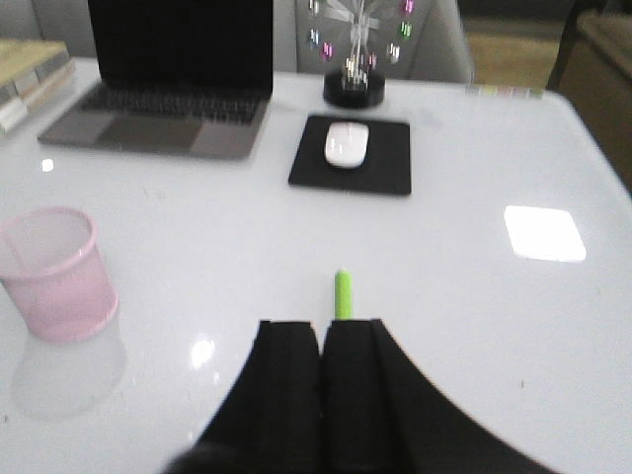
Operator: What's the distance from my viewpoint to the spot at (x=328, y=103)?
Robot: 83.4 centimetres
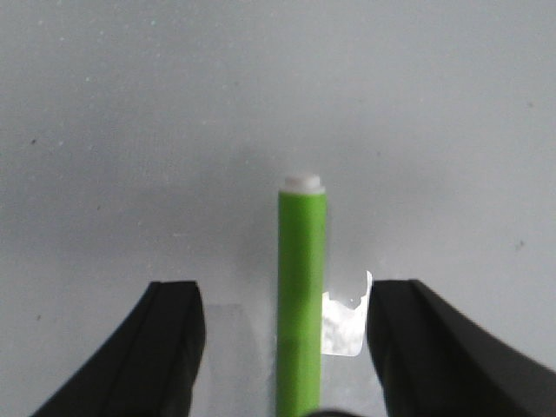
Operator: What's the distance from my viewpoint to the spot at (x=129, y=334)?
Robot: 8.9 centimetres
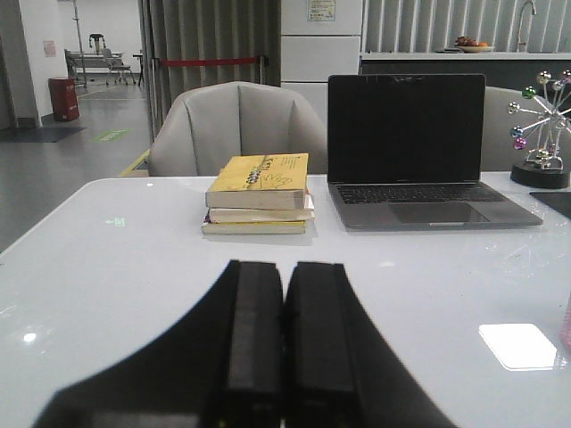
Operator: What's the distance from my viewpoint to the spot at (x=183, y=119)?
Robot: 116.3 centimetres
